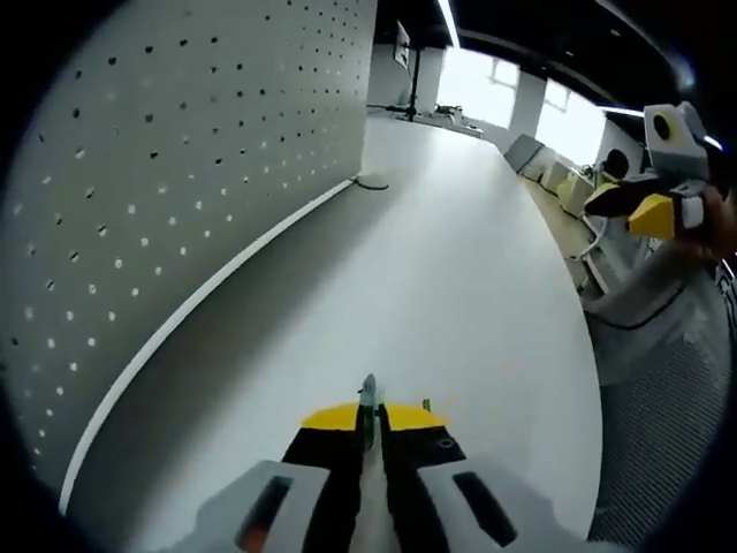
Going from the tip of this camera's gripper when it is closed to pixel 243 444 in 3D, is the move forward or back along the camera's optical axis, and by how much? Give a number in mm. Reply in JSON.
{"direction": "back", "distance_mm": 20}

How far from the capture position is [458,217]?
320mm

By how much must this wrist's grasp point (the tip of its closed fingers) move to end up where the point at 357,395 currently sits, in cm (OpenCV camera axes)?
(-0.5, 1.5, 1.3)

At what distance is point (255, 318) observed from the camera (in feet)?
0.56

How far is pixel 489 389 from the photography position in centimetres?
14.3

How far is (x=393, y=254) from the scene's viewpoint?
241 mm

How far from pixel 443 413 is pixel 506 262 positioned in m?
0.20

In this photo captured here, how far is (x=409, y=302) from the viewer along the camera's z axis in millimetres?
196

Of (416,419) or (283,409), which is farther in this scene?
(283,409)

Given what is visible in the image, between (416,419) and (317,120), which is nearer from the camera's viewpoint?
(416,419)

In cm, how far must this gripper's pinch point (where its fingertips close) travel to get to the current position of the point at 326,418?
3.9

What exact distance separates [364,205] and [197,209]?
21.6 centimetres

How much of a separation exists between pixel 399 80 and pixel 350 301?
207.81 inches

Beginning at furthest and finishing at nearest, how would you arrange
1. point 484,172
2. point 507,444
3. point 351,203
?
point 484,172 → point 351,203 → point 507,444

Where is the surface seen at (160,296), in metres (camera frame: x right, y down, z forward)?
(-0.156, 0.007, 0.132)

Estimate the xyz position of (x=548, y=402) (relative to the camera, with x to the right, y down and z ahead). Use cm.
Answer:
(13.5, 8.7, 13.2)

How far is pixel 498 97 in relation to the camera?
3.36 m

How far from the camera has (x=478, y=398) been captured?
13.9 centimetres

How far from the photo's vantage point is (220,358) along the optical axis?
14.1cm

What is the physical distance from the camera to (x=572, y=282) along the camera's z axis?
24.5 centimetres

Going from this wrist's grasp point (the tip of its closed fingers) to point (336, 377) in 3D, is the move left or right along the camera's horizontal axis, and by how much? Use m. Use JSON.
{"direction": "left", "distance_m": 0.018}

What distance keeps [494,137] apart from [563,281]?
5.42 meters

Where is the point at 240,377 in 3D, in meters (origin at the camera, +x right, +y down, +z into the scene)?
(-0.084, 0.058, 0.134)

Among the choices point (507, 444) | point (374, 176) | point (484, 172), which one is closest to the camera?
point (507, 444)

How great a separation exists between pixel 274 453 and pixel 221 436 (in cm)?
3.5

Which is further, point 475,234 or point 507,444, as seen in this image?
point 475,234

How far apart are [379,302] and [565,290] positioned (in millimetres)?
239
